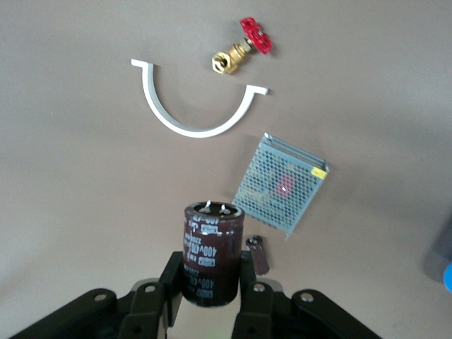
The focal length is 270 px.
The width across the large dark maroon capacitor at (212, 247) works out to 28 mm.
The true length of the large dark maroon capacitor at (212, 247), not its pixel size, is 51 mm.
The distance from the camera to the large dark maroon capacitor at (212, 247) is 126 mm.
